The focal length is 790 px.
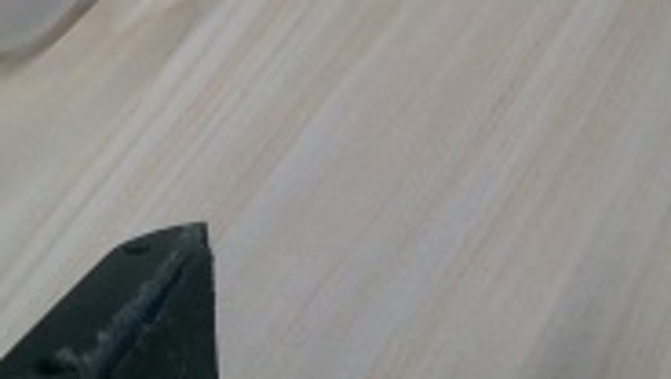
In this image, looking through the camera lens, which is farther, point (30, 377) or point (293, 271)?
point (293, 271)

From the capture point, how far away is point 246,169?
0.602 ft

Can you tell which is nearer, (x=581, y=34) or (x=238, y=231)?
(x=238, y=231)

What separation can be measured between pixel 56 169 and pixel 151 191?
0.024 meters

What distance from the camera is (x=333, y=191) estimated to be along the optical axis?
17.8cm

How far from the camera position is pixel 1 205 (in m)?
0.184

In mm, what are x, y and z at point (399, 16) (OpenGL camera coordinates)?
(17, 45, -206)

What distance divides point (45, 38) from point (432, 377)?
0.133 m

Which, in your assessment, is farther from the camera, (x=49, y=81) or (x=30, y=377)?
(x=49, y=81)

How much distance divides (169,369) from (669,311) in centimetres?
11.3

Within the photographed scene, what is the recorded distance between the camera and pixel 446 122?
18.6cm

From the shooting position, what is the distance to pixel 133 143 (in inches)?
7.50

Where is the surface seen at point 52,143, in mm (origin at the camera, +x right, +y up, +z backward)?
(-65, 10, -193)

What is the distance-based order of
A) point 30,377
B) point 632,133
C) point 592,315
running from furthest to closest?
point 632,133 > point 592,315 > point 30,377

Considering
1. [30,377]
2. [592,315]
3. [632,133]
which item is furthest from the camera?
[632,133]

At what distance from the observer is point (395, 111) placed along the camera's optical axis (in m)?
0.189

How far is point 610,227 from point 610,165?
1.6cm

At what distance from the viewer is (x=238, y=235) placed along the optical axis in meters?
0.174

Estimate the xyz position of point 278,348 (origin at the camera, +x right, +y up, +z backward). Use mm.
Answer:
(-11, -32, -158)

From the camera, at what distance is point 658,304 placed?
155mm

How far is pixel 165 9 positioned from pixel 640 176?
128 mm

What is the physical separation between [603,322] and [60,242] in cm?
11.6

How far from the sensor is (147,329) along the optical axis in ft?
0.244
